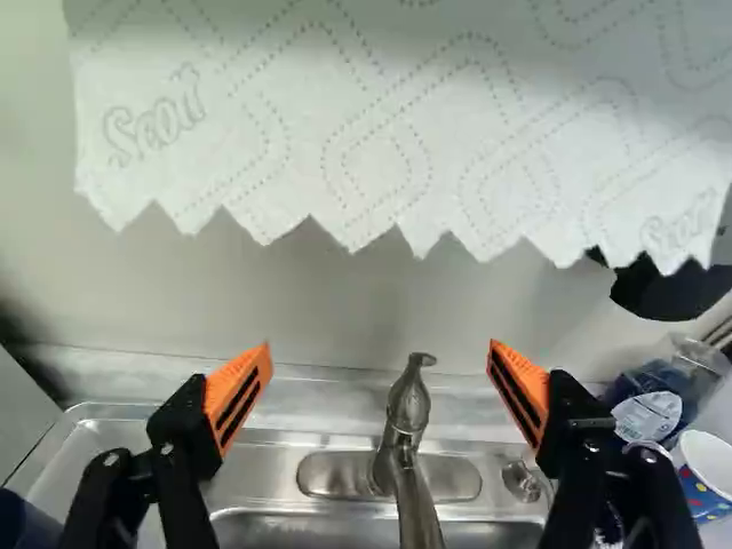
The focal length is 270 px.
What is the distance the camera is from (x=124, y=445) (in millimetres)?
391

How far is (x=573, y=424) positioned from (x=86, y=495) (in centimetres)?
17.7

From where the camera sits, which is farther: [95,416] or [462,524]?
[95,416]

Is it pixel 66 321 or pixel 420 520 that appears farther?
pixel 66 321

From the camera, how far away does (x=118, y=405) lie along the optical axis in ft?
1.34

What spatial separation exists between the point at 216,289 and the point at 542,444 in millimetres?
352

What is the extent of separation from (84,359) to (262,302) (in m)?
0.29

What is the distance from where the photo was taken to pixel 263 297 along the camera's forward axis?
34.3 cm

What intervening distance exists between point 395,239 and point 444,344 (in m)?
0.18

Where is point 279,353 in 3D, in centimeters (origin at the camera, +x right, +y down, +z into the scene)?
(-14.2, 9.9, 40.2)

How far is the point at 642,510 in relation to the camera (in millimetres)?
89

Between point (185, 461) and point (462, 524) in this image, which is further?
point (462, 524)

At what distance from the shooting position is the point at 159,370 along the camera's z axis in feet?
1.28

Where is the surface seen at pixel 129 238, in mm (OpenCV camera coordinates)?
(-270, -53, 296)

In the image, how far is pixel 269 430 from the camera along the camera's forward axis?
0.43 metres

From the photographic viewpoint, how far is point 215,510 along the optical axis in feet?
1.12

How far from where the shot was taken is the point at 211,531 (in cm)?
8.0
